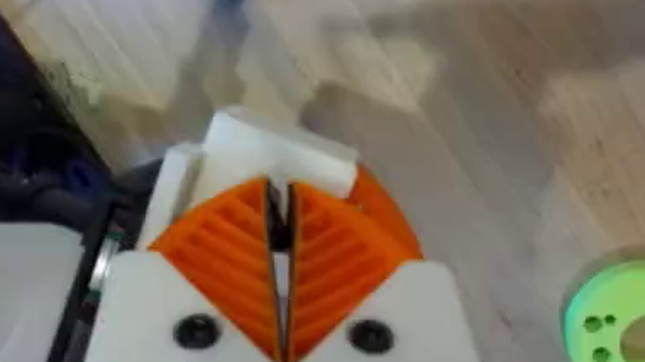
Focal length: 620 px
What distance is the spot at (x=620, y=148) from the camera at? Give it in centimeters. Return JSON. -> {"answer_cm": 35.3}
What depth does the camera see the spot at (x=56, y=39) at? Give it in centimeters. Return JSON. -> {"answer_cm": 39.9}
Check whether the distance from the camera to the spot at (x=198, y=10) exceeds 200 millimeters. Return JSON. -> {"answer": true}
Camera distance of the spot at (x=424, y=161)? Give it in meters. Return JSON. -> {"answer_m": 0.374}
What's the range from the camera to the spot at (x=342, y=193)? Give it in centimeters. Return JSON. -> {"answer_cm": 22.4}
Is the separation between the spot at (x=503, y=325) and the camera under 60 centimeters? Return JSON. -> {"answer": true}
